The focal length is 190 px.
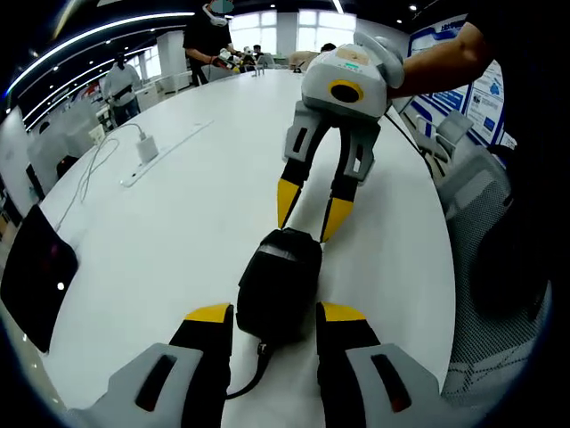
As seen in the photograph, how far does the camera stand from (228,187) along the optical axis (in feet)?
0.91

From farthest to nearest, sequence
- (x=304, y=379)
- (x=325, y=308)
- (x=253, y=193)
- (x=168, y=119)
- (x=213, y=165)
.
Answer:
1. (x=168, y=119)
2. (x=213, y=165)
3. (x=253, y=193)
4. (x=304, y=379)
5. (x=325, y=308)

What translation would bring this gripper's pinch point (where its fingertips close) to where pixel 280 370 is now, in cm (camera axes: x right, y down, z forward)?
(-0.3, 7.8, 1.3)

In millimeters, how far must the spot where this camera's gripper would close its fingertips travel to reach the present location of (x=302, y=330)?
66

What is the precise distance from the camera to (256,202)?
0.26m

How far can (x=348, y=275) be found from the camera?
19.4 cm

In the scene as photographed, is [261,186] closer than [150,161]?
Yes

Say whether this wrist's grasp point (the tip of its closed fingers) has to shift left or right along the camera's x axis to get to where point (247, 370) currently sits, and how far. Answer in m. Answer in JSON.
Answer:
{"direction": "left", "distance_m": 0.033}

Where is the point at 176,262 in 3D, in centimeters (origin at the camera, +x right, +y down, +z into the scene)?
(-12.3, 5.3, 19.7)

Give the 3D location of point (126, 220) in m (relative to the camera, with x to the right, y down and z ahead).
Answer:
(-0.250, 0.005, 0.233)

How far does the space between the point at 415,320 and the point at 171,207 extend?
364 millimetres

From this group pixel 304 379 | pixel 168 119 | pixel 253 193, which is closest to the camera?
pixel 304 379

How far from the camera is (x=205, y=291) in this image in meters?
0.18

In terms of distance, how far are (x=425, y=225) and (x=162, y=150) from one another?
1.840 feet

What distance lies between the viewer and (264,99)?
610 mm

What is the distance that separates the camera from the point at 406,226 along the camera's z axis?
23.8 cm

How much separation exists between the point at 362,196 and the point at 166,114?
756 millimetres

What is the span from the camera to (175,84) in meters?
3.80

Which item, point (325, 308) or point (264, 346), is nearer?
point (325, 308)

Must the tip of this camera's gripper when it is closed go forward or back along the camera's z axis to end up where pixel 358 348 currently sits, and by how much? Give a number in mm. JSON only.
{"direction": "back", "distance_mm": 58}

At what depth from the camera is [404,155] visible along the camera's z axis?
0.38m

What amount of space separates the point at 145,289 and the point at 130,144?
1.657ft

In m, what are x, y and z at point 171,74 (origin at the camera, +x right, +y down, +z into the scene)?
(-3.372, -4.454, 3.838)

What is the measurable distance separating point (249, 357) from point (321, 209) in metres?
0.20

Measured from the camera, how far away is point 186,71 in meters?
3.95

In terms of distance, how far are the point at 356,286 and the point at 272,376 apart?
12.9cm

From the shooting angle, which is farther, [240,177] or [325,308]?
[240,177]
